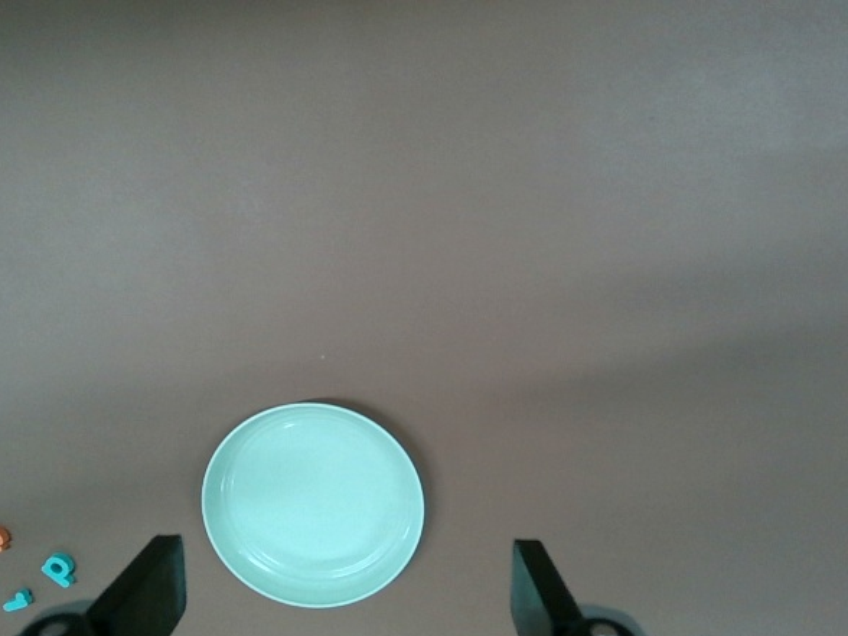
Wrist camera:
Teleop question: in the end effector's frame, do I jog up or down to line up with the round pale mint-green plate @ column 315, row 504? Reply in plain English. The gripper should go down.
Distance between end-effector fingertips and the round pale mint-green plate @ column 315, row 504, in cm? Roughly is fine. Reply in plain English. Approximately 36 centimeters.
